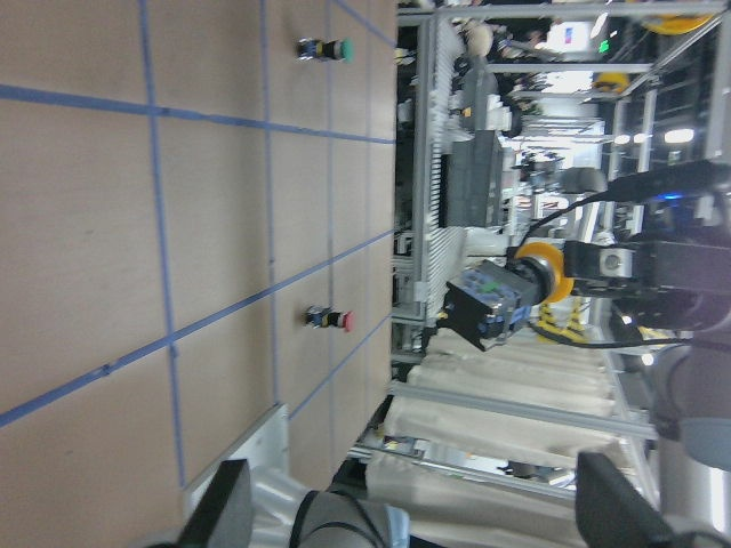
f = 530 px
**In terms of distance from the camera, does point (10, 38) exceed point (83, 114)? (yes/no)**
no

**How far off is point (712, 218) from point (136, 187) in inches?**
17.2 inches

**If I'm looking through this camera, how far away is point (712, 218) in inches?**
14.6 inches

**Which sits in front relative to the camera, point (267, 133) or point (703, 311)?**
point (703, 311)

**Is point (136, 187) at less than 10 inches from the camera? (yes/no)**
no

**What distance separates point (314, 258) from the camera in inches?**
29.9 inches

